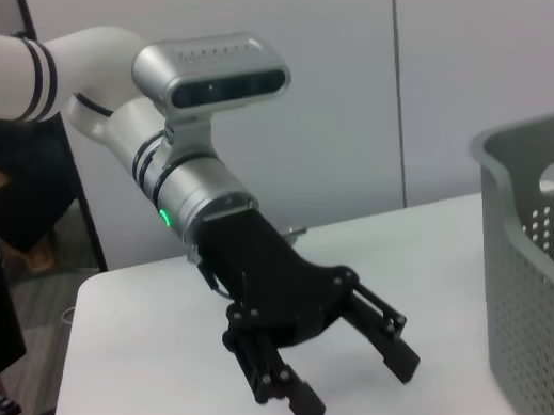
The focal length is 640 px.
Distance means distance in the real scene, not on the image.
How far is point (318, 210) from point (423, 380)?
1.126 ft

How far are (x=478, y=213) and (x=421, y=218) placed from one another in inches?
2.53

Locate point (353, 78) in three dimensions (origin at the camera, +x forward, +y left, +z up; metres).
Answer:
(0.759, -0.090, 0.151)

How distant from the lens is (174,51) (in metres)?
0.405

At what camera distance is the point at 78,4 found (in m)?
0.695

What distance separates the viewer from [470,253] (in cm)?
67.3

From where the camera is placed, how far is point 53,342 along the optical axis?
191.8cm

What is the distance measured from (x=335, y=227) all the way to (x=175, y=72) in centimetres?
40.9

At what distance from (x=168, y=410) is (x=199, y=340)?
0.294 ft

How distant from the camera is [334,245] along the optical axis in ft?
2.396

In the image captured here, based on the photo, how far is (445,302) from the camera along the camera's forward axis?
60.3cm

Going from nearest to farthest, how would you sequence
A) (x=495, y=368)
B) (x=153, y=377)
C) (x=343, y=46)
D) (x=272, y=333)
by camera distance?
(x=272, y=333), (x=495, y=368), (x=153, y=377), (x=343, y=46)

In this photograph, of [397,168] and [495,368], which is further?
[397,168]

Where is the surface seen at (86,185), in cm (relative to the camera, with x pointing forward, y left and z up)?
(78.7, 23.0, 2.7)

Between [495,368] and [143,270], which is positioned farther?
[143,270]

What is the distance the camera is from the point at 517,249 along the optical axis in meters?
0.390

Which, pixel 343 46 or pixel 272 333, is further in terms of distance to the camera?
pixel 343 46

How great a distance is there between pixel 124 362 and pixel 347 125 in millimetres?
380

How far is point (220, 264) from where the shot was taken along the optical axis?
0.425m

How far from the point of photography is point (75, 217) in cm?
262.3

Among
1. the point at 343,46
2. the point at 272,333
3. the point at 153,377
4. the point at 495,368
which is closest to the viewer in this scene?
the point at 272,333

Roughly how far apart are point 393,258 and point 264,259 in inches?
11.66

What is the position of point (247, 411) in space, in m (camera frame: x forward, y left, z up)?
(0.513, 0.024, -0.162)
